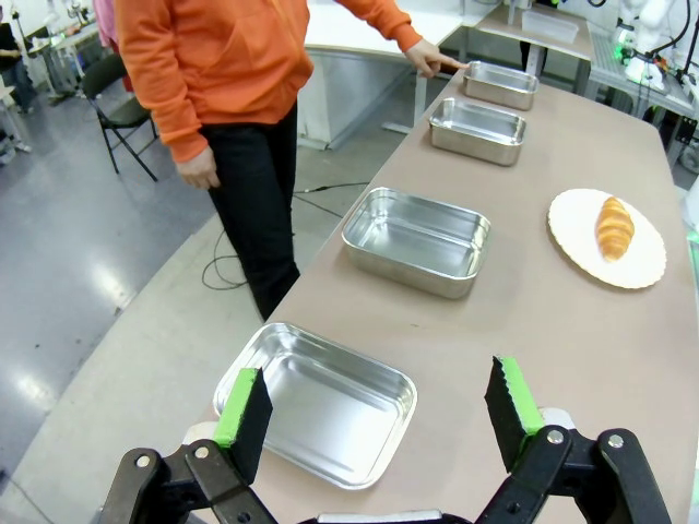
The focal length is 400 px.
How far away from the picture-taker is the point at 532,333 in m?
0.460

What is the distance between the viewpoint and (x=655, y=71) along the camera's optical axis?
1097mm

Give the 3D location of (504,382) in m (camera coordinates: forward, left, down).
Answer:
(0.117, -0.050, 0.037)

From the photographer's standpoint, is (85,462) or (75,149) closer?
(85,462)

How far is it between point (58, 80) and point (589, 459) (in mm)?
5161

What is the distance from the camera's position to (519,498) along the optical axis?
0.225 feet

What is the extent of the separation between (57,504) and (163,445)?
55.6 cm

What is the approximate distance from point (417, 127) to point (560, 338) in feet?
1.733

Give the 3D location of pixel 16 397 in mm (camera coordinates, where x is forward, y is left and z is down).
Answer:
(1258, 1498, 587)

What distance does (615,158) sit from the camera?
712mm

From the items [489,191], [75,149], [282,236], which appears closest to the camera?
[489,191]

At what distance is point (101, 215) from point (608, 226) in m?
2.380

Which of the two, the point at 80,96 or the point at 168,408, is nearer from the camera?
the point at 168,408

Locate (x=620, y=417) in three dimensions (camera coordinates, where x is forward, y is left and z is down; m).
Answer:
(0.372, -0.326, 0.180)

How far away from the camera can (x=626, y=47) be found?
123.9 cm

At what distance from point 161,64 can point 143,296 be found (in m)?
1.313

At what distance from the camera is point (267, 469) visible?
1.216ft

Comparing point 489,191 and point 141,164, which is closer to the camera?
point 489,191

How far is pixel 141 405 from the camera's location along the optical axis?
1.284 m

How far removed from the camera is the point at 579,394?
0.400 metres

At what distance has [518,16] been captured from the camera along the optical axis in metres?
1.555

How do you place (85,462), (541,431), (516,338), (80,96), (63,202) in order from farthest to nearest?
(80,96) > (63,202) > (85,462) > (516,338) > (541,431)

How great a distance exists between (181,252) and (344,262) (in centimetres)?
145.6
